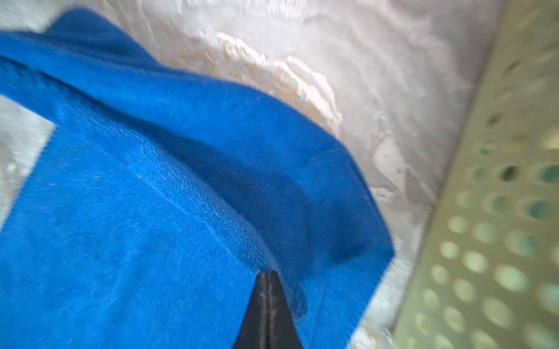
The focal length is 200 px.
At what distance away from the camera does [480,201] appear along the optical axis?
0.106 m

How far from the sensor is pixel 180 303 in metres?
0.142

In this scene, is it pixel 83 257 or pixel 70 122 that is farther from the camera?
pixel 83 257

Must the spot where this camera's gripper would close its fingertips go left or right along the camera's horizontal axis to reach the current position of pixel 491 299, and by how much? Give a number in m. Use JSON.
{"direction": "right", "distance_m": 0.100}

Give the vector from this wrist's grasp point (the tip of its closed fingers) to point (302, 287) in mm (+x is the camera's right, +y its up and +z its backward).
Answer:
(24, -19, -30)

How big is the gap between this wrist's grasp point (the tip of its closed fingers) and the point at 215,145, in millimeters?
83

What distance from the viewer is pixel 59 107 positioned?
0.374 ft

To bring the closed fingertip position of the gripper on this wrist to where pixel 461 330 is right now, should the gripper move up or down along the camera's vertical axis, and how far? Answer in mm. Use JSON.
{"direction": "down", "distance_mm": 21}

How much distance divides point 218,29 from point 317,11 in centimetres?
7.3

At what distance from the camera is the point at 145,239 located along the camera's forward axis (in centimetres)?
14.2

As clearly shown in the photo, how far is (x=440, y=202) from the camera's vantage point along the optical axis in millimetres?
134

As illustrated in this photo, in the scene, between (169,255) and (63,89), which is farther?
(169,255)

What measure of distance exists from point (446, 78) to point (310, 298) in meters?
0.171

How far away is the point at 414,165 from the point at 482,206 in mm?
41

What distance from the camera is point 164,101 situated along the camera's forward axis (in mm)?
118

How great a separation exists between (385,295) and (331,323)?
4.3 centimetres

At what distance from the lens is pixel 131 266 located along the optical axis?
143mm

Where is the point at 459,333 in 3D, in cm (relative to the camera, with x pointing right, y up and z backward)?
(9.3, -7.4, -9.5)

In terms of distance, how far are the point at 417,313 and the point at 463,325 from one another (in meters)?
0.032

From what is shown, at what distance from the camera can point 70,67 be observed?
0.104 metres

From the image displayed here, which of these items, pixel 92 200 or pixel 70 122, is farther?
pixel 92 200

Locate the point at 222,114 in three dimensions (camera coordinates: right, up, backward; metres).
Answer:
(-0.028, 0.033, -0.124)

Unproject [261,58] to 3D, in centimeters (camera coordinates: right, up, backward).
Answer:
(-0.4, 7.8, -14.4)

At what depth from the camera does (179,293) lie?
0.466 feet

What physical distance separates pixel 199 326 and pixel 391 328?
13.7 cm
